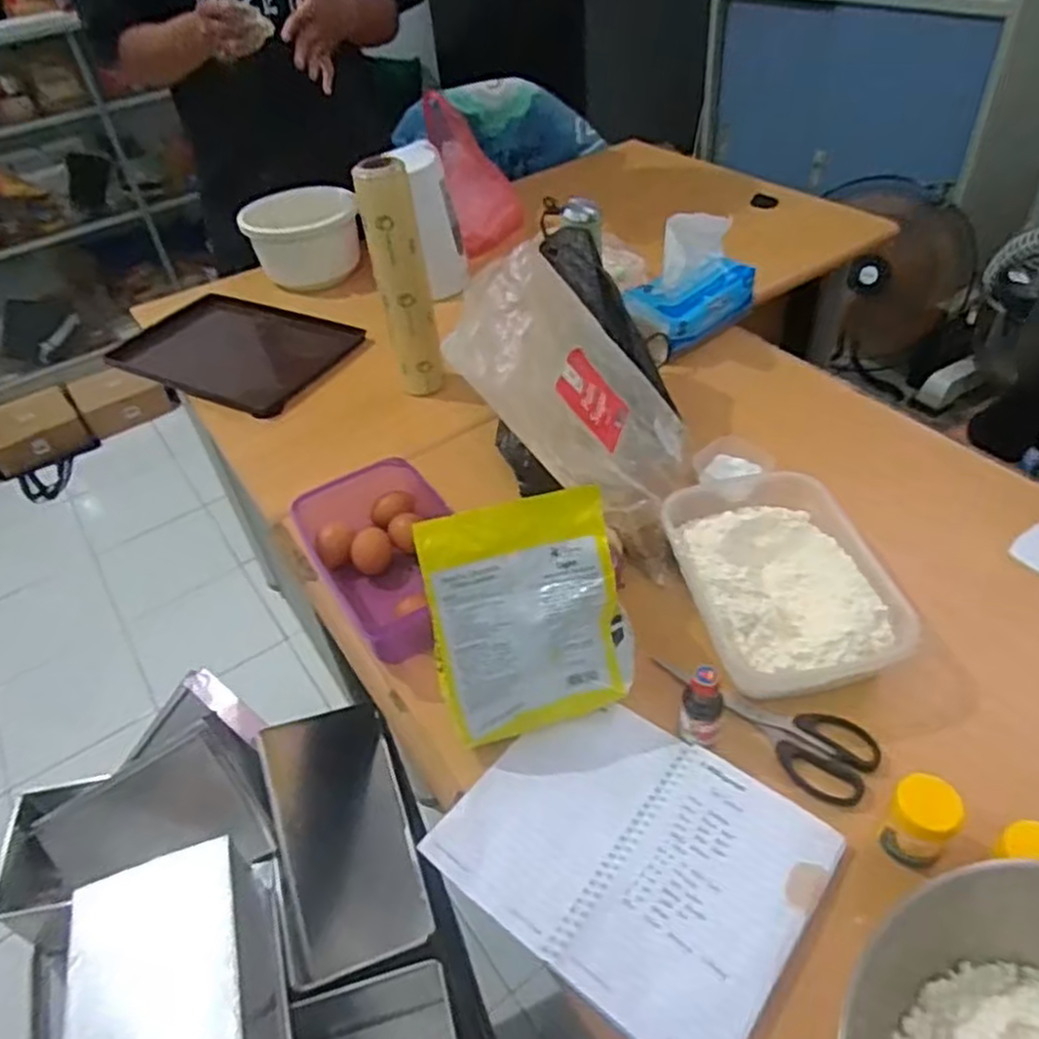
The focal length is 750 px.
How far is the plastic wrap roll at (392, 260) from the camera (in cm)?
100.9
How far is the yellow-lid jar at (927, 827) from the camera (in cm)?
55.4
